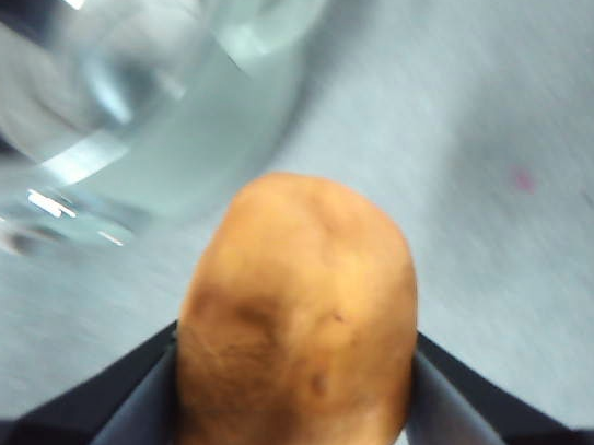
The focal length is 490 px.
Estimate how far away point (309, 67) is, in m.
0.332
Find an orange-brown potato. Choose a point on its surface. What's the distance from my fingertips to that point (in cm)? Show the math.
Where the fingertips would meet: pixel (297, 331), depth ≈ 13.4 cm
Orange-brown potato: pixel (297, 337), depth ≈ 9.2 cm
Forward = object depth - fingertip depth = 9.2 - 13.4 = -4.2 cm
Right of the fingertips ≈ 0.0 cm
Down from the fingertips ≈ -0.7 cm
Total distance = √(forward² + right² + down²) = √((-4.2)² + 0.0² + (-0.7)²) = 4.3 cm
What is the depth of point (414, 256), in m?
0.311
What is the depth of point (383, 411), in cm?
10.0
